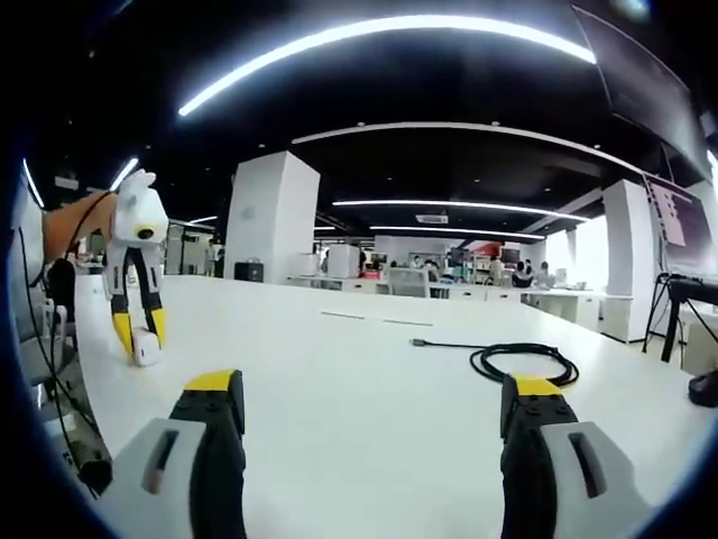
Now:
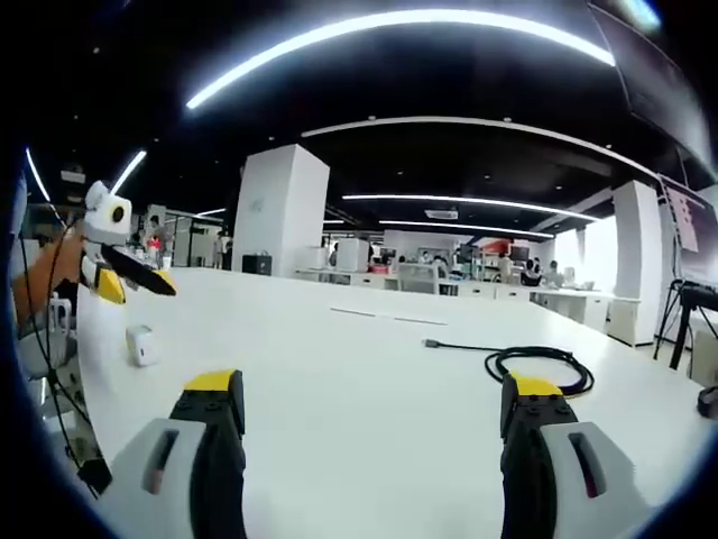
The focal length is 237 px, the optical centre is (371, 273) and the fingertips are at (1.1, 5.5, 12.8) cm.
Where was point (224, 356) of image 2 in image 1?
[222, 358]
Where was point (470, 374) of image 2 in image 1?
[459, 372]
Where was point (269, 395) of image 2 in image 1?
[266, 392]
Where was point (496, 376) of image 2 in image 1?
[483, 373]
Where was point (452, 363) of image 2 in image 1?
[441, 362]
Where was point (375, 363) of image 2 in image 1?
[365, 361]
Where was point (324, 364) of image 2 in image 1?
[316, 363]
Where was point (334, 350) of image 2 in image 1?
[326, 351]
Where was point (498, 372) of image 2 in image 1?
[485, 369]
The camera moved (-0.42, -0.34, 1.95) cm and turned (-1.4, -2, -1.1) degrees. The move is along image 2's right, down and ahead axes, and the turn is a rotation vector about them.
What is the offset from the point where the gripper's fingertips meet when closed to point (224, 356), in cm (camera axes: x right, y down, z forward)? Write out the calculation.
Match in image 1: (222, 358)
Lens distortion: too large to triangulate
Estimated depth ≈ 24.6 cm
Right of the camera ≈ -18.8 cm
Down from the camera ≈ 10.6 cm
From the fingertips = (right, down, depth) - fingertips = (-18.8, 10.6, 24.6) - (1.1, 5.5, 12.8) = (-19.9, 5.1, 11.8) cm
Would the fingertips close on that exact spot? no
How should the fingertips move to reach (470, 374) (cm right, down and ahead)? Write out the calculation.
Match in image 1: (459, 372)
Lens distortion: too large to triangulate
Estimated depth ≈ 25.7 cm
Right of the camera ≈ 12.2 cm
Down from the camera ≈ 12.5 cm
From the fingertips = (right, down, depth) - fingertips = (12.2, 12.5, 25.7) - (1.1, 5.5, 12.8) = (11.1, 7.0, 12.9) cm
Would the fingertips close on that exact spot? no
